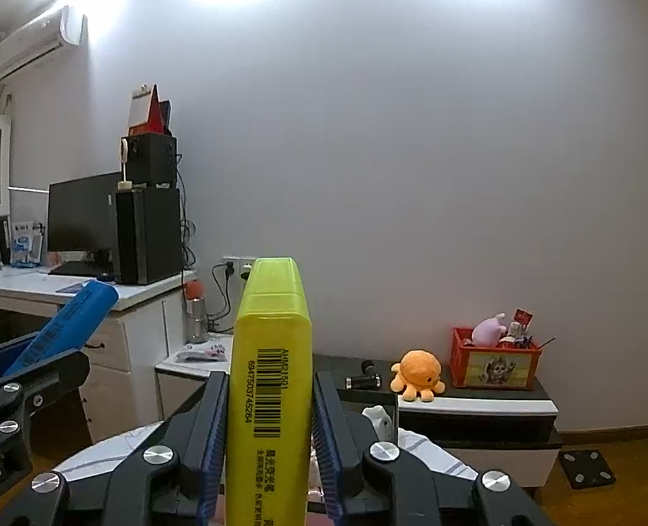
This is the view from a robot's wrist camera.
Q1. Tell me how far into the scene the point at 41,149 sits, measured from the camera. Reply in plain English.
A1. Its depth is about 5.5 feet.

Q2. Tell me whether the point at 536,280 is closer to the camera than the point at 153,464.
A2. no

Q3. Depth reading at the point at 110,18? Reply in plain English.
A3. It's about 4.9 feet away.

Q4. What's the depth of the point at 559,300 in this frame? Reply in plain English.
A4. It's roughly 4.4 feet from the lens.

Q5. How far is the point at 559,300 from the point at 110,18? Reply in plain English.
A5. Around 8.4 feet.

